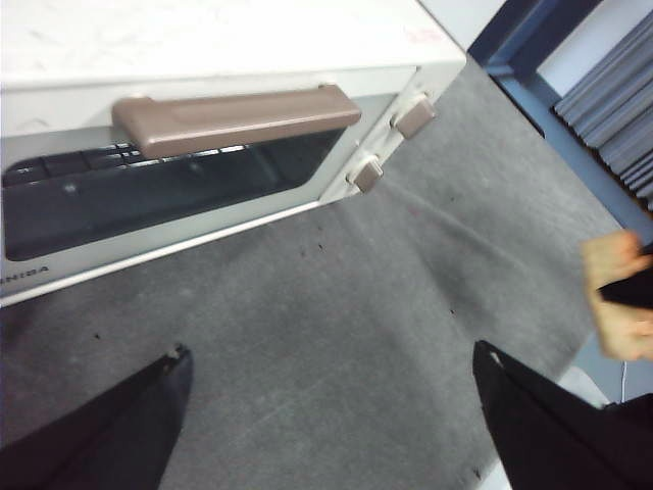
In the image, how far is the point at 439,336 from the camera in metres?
0.477

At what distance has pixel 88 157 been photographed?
8.49 inches

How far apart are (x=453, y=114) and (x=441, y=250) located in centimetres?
31.0

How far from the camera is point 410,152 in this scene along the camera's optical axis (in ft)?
2.100

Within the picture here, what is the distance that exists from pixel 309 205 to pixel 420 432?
0.748ft

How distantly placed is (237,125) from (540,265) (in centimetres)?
54.3

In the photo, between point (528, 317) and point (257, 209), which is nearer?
point (257, 209)

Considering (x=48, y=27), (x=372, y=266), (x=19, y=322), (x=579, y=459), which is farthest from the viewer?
(x=372, y=266)

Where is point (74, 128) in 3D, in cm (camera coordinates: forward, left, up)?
(18.9, 10.5, 4.8)

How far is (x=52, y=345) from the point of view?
307 millimetres

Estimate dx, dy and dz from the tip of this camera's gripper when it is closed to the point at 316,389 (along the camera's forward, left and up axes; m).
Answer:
(0.255, 0.015, -0.088)

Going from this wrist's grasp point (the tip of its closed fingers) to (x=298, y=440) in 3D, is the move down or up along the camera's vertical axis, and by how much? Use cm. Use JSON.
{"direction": "down", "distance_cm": 11.7}

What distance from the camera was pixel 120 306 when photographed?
0.341 meters

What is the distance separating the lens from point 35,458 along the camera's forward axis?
0.072m

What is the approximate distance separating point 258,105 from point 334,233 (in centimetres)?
26.5

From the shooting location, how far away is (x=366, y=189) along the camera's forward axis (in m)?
0.441

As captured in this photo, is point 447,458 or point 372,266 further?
point 372,266

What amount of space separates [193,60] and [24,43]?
0.206ft

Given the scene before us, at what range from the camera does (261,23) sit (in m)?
0.245

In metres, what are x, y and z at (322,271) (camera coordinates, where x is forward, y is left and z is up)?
(0.450, 0.011, -0.025)

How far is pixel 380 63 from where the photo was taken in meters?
0.291

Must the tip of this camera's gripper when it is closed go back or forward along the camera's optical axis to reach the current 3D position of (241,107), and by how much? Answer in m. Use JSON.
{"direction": "forward", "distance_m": 0.099}

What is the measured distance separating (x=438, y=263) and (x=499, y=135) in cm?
37.6

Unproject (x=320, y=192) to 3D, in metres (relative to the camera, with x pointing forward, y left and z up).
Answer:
(0.437, 0.013, 0.050)

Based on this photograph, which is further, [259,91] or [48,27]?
[259,91]

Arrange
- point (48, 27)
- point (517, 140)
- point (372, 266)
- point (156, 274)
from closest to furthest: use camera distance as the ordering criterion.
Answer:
point (48, 27) → point (156, 274) → point (372, 266) → point (517, 140)

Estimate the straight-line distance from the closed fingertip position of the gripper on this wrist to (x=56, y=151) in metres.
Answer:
0.158
